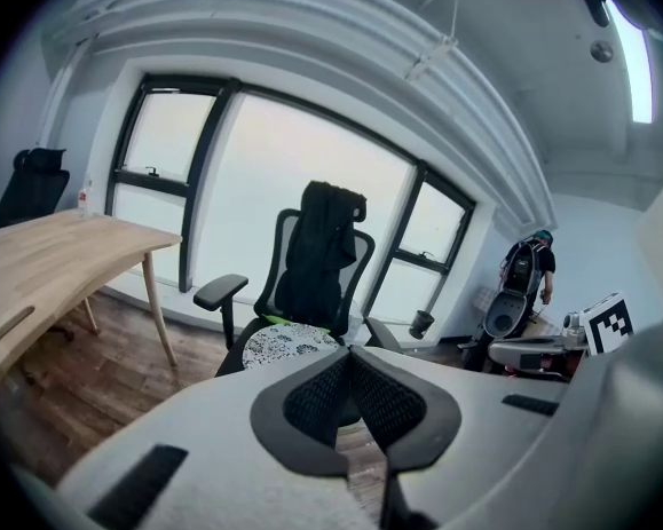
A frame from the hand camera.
Operator: How far is the point at (x=403, y=322) to the point at (x=395, y=301)? [centimeters] No need to be exact. Number only.
Robot: 36
Operator: How far is the point at (x=331, y=313) to the point at (x=375, y=157)? [centimeters] No need to be exact. Number only.
Robot: 124
Operator: How far is the point at (x=228, y=254) to the point at (x=276, y=133)? [centimeters] No need to be exact. Number only.
Robot: 98
